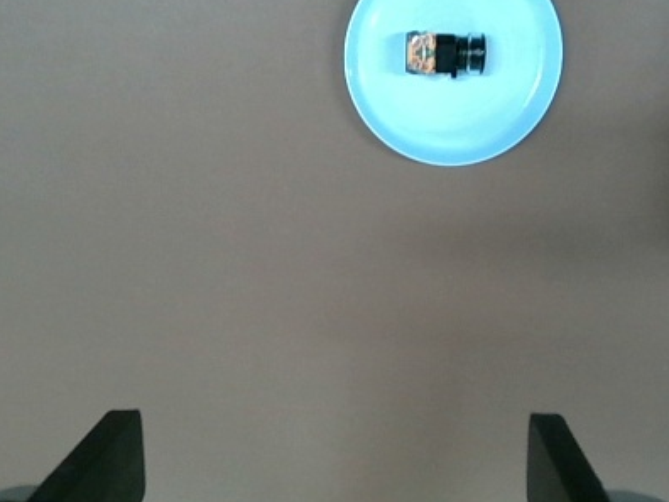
Before approaching the light blue plate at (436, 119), the arm must first move 0.062 meters to the right and 0.098 meters up.
Projected onto the approach axis, the distance from the fingertips to the light blue plate comes to 0.429 meters.
